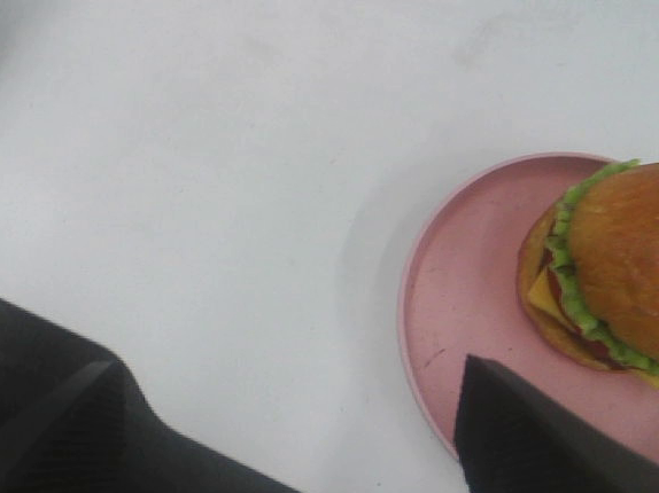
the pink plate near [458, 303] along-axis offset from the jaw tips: 213 millimeters
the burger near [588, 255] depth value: 287 millimeters
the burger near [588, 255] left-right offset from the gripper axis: right by 150 millimeters
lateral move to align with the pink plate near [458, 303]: right by 106 millimeters
